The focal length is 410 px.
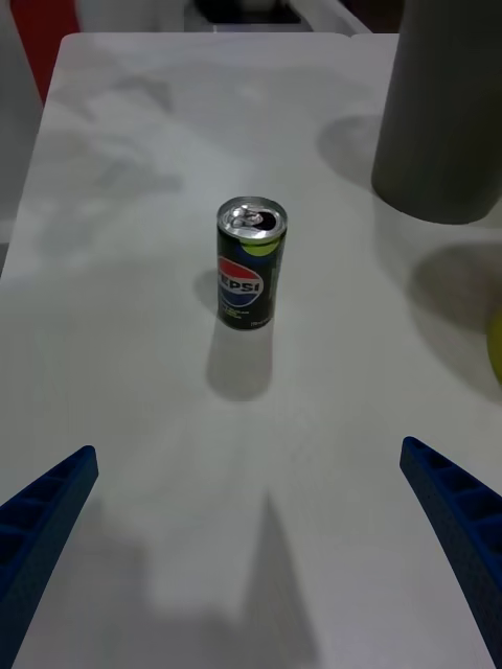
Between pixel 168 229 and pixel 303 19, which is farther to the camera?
pixel 303 19

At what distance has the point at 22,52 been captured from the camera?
0.958m

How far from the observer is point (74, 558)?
0.240 metres

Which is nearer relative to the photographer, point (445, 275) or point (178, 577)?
point (178, 577)

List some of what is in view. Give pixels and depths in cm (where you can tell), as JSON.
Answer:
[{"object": "green bin", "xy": [494, 349]}, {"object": "red-white-blue logo", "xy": [241, 284], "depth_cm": 31.6}, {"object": "gray bin", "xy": [439, 116], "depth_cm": 39.6}]

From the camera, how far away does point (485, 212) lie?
486 millimetres

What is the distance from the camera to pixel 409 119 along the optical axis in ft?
1.384

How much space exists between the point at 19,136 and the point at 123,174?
2.382ft

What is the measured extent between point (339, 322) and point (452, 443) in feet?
0.446

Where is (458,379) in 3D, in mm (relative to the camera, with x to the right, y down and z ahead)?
(179, 36, 346)

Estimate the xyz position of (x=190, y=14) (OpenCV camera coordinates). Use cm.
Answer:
(-29.8, -172.9, 216.6)

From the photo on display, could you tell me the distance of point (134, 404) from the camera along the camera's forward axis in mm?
308

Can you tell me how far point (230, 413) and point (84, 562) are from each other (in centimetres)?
13.3

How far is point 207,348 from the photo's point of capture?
1.133 ft

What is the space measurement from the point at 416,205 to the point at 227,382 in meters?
0.320

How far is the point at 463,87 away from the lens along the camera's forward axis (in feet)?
1.201

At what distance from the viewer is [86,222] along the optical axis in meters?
0.440

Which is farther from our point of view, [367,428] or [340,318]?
[340,318]
